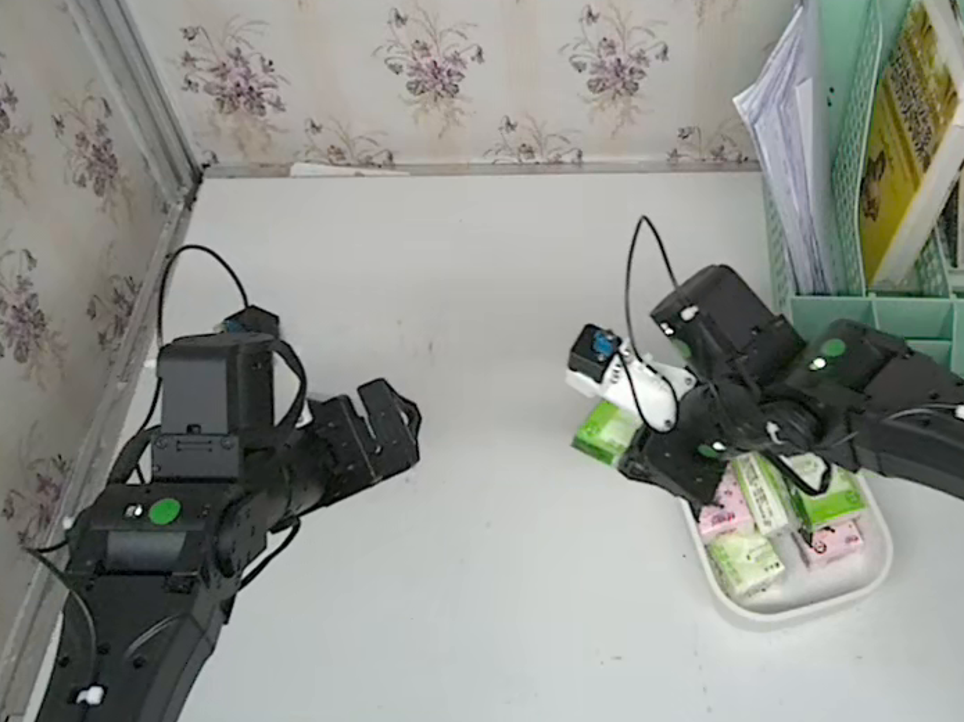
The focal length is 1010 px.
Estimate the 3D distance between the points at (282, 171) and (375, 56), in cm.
20.9
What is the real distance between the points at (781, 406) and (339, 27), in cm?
74.7
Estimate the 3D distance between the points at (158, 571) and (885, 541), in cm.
58.5
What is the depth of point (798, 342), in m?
0.666
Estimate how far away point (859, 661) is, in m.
0.863
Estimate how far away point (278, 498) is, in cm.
62.3
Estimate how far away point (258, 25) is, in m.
1.114
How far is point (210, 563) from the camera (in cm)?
51.6
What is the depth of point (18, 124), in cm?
95.8
